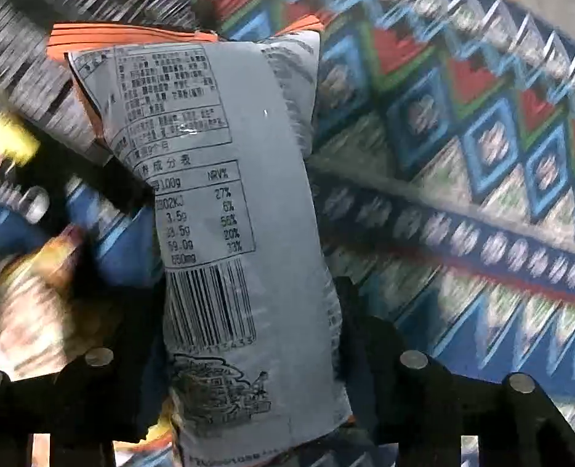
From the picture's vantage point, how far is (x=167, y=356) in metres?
0.087

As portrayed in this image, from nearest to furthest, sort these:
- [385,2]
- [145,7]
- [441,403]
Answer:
1. [441,403]
2. [145,7]
3. [385,2]

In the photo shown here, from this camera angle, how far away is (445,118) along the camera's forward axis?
0.453ft

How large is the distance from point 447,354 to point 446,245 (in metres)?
0.046

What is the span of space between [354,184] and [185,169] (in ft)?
0.259

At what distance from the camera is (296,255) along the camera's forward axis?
0.286 ft

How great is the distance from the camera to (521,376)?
72 millimetres

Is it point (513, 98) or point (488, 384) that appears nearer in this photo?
point (488, 384)

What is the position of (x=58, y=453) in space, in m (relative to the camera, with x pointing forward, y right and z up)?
(0.049, -0.038, -0.040)

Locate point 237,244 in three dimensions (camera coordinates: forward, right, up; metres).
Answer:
(0.082, -0.011, -0.002)

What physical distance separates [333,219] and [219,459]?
0.301ft

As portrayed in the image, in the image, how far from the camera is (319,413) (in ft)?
0.309

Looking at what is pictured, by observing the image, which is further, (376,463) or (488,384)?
(376,463)

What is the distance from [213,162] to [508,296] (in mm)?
140

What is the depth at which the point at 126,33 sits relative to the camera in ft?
0.286

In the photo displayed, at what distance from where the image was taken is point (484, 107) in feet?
0.450

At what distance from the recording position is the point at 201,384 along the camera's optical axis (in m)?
0.085

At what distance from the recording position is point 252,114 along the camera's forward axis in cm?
8.2

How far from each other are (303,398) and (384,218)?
0.254 ft

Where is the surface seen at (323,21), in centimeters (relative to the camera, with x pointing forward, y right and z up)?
(13.0, 1.5, 8.1)

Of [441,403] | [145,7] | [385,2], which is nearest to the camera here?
[441,403]

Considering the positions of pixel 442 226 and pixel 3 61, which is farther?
pixel 442 226
